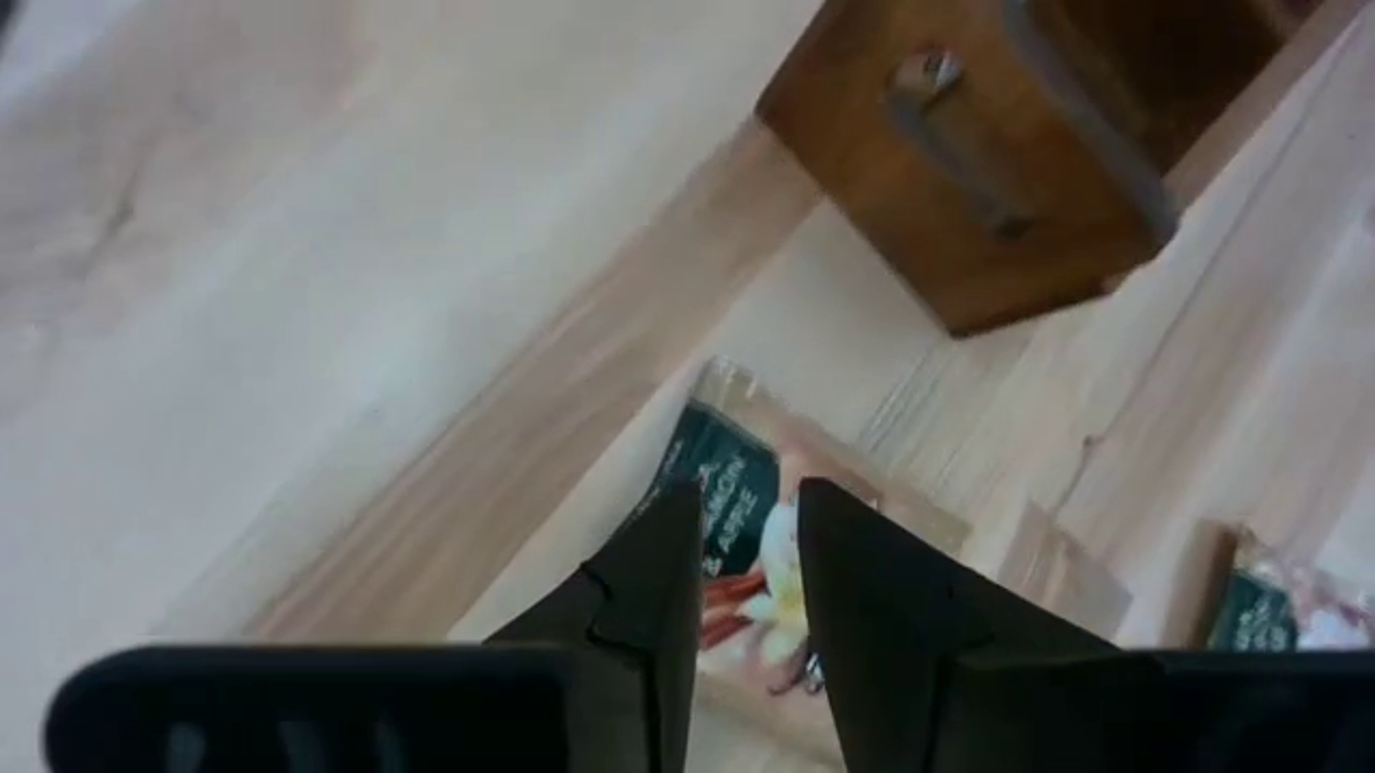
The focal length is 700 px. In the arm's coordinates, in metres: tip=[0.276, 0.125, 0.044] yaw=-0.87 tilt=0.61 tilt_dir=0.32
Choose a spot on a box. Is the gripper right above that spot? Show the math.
Box: pixel (729, 477)
Going straight down, the gripper lands at: (683, 524)
Offset right in the image ~ 0.010 m
Offset up in the image ~ 0.010 m
Image right, in the arm's axes = (cos(yaw), sin(yaw)) = (cos(-0.87), sin(-0.87)) = (0.645, -0.764)
Image up, in the arm's axes = (-sin(yaw), cos(yaw)) = (0.764, 0.645)
Move = offset right * image right + offset up * image up = 0.010 * (0.645, -0.764) + 0.010 * (0.764, 0.645) = (0.014, -0.001) m
New position = tip + move = (0.276, 0.125) + (0.014, -0.001) = (0.290, 0.124) m
Length of the move = sqrt(0.014**2 + (-0.001)**2) = 0.014 m
Lined up (within 0.02 m)? 0.014 < 0.02, so yes
